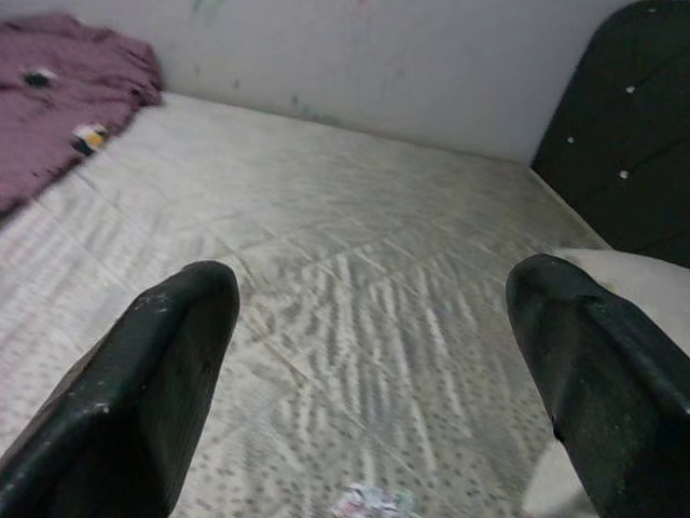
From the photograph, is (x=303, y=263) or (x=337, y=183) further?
(x=337, y=183)

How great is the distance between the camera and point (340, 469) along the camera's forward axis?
46.6cm

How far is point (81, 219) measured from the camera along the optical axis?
71.9cm

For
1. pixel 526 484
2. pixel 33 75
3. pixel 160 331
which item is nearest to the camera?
pixel 160 331

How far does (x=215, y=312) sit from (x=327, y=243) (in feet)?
2.404

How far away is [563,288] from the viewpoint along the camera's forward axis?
3.23 inches

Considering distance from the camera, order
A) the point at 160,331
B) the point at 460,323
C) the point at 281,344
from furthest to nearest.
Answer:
the point at 460,323, the point at 281,344, the point at 160,331

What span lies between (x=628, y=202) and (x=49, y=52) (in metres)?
1.463

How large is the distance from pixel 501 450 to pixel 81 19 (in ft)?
4.671

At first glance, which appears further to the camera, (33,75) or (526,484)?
(33,75)

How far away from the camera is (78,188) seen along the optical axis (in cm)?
78.8

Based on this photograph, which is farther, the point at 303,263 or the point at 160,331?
the point at 303,263

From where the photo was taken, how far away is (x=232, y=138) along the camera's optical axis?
1.111 metres

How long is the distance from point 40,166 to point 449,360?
30.69 inches

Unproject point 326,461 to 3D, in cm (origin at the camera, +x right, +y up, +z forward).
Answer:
(-2.3, -21.6, 47.0)

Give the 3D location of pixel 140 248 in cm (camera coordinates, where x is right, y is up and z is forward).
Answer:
(-32.7, 1.9, 69.1)

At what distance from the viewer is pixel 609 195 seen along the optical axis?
1110mm

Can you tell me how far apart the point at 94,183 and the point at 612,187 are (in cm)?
118.6

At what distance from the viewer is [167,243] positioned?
71.6 centimetres

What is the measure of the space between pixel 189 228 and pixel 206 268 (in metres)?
0.716

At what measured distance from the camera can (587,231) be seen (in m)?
1.135

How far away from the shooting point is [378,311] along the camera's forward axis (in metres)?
0.695

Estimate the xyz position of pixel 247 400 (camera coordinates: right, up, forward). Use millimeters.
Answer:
(-117, -164, 511)
